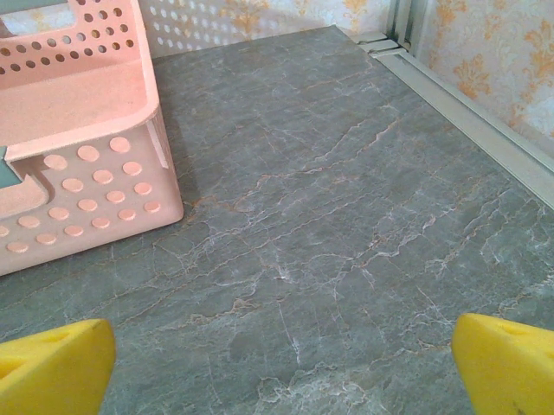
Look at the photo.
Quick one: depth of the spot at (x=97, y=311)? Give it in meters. 0.180 m.
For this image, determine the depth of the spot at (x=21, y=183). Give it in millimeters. 154 mm.
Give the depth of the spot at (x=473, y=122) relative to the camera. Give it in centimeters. 30.9 cm.
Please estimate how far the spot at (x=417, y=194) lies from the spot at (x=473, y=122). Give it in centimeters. 14.1 cm.
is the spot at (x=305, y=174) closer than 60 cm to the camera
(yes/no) Yes.
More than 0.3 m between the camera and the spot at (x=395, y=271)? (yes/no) No.
